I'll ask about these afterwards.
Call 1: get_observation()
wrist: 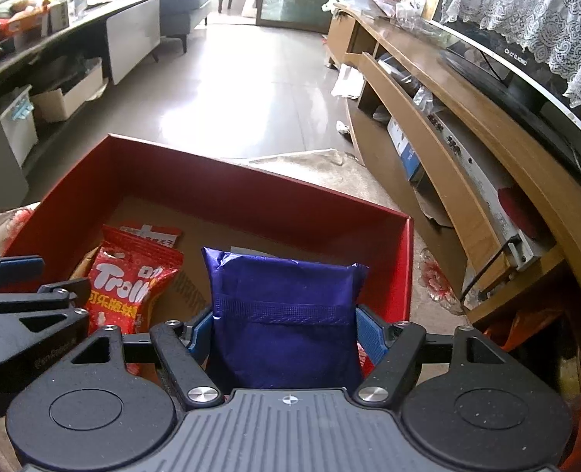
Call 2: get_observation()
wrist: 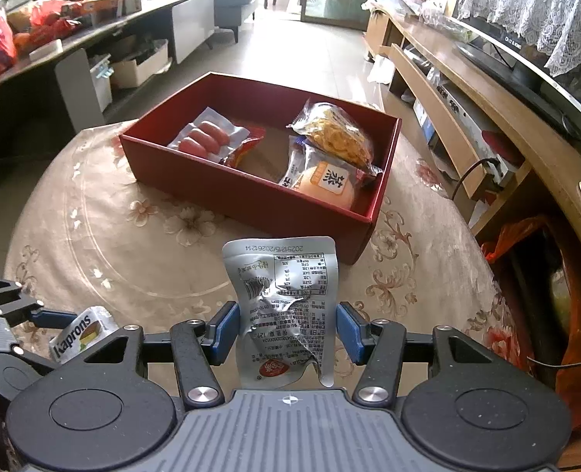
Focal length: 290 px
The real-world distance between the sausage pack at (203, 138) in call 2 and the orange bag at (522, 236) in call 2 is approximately 46 centimetres.
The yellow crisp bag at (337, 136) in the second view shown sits 29 centimetres from the camera.
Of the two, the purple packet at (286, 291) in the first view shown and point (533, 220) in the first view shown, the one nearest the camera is the purple packet at (286, 291) in the first view shown.
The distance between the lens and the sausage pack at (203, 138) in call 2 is 30 centimetres.
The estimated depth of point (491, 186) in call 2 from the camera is 37 centimetres.
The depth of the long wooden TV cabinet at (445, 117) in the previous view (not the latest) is 43 centimetres.
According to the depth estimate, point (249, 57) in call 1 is 137 centimetres from the camera.
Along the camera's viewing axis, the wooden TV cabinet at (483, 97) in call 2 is 34 centimetres out.
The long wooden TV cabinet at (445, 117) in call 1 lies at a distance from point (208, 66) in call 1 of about 123 centimetres.
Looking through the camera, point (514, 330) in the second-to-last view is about 27 centimetres away.
